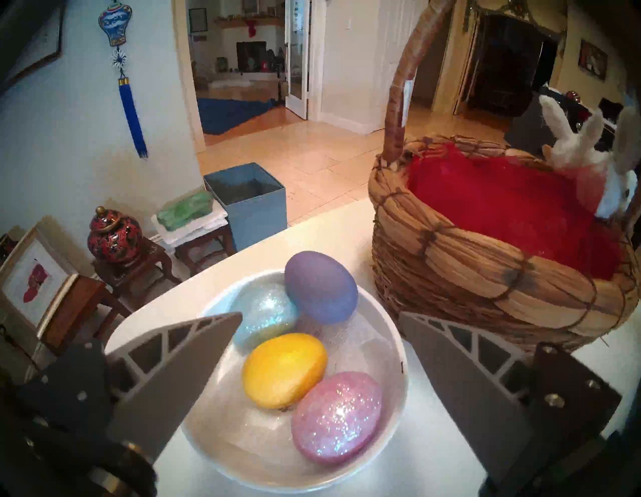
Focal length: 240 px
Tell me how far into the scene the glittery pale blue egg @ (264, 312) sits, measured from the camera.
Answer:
0.157 metres
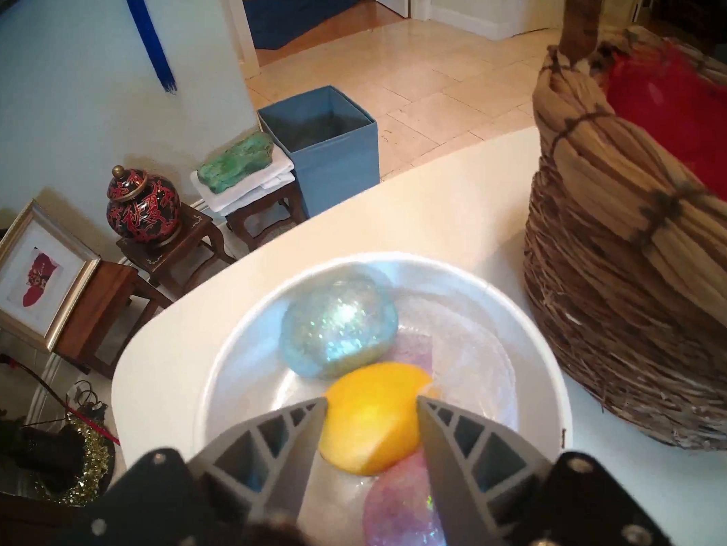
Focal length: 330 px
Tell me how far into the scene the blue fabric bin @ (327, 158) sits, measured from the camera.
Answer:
1.076 metres
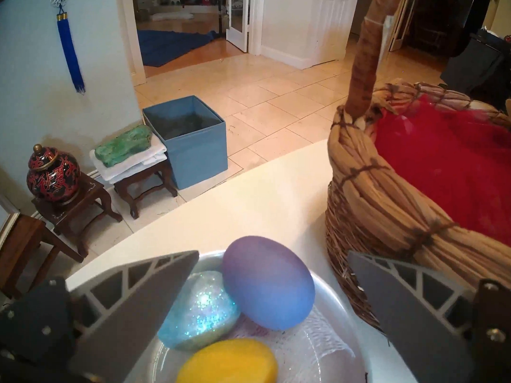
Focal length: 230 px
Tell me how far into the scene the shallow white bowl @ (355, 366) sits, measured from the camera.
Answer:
0.109 metres
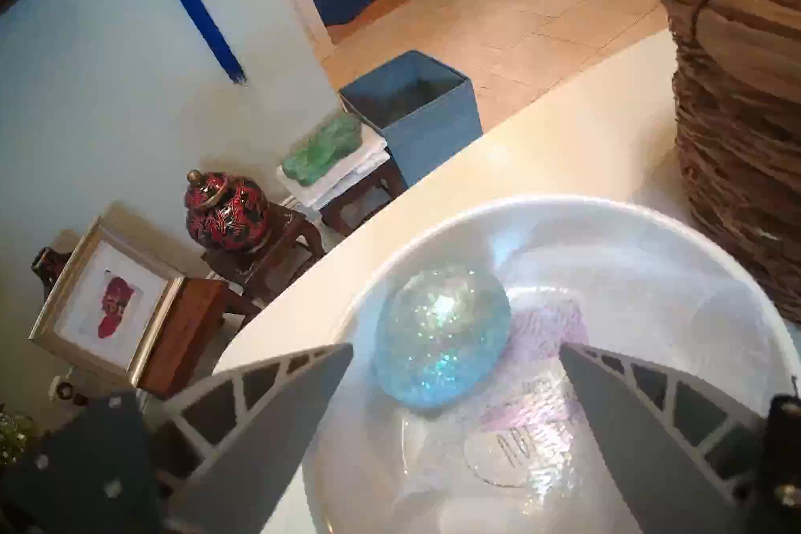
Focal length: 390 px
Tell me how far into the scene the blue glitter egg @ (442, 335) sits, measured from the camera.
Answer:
0.120 metres
